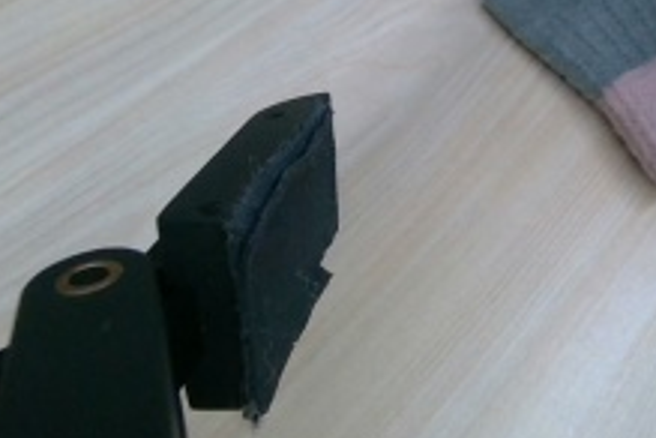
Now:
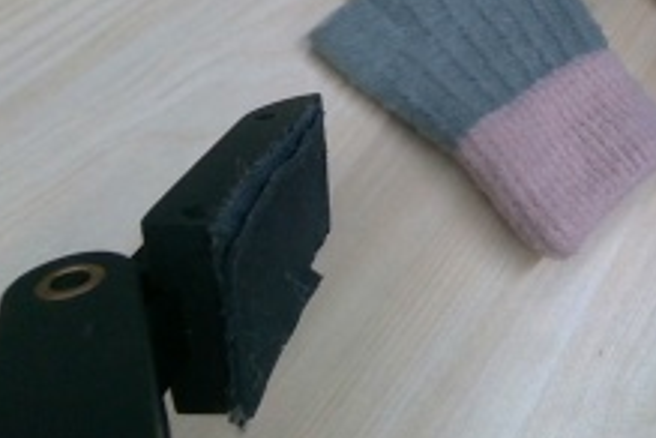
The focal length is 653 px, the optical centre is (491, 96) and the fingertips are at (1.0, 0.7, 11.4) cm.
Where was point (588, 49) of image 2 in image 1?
out of view
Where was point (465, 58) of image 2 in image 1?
[608, 25]
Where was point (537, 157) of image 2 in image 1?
out of view
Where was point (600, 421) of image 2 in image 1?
out of view
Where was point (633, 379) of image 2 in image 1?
out of view
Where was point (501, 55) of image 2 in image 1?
[637, 25]
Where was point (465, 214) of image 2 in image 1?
[603, 151]
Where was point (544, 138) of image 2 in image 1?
out of view
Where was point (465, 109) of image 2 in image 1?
[610, 66]
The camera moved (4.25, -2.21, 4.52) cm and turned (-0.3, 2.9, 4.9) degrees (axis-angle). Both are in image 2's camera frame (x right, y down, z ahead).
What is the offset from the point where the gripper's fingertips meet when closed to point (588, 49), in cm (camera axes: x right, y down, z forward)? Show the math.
Same point in image 1: out of view, so can't triangulate
Depth: about 25.5 cm
Right of the camera = (x - centre x) * depth / focal length = (588 - 491) * 25.5 / 653 = 3.8 cm
Down from the camera = (y - centre y) * depth / focal length = (49 - 96) * 25.5 / 653 = -1.8 cm
From the fingertips = (right, down, depth) - fingertips = (3.8, -1.8, 25.5) - (1.0, 0.7, 11.4) = (2.8, -2.5, 14.1) cm
If I closed now, would that point be between the fingertips? no
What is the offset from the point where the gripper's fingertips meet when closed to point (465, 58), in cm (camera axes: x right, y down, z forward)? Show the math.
Same point in image 1: (608, 25)
Lens distortion: small
Without the rotation = (608, 25) rotated by (0.3, -2.9, -4.9) degrees = (568, 14)
Disparity in x = 568 - 465 = 103 px
Pixels from centre = 568 - 491 = 77 px
Depth = (focal length * move right - pixels from centre * move ahead) / disparity = (653 * 4.25 - 77 * 4.52) / 103 = (2775.25 - 348.04) / 103 = 2427.21 / 103 = 23.6 cm
Right of the camera = (x - centre x) * depth / focal length = (465 - 491) * 23.6 / 653 = -0.9 cm
Down from the camera = (y - centre y) * depth / focal length = (58 - 96) * 23.6 / 653 = -1.4 cm
From the fingertips = (right, down, depth) - fingertips = (-0.9, -1.4, 23.6) - (1.0, 0.7, 11.4) = (-1.9, -2.1, 12.2) cm
If I closed now, would that point be between the fingertips? no
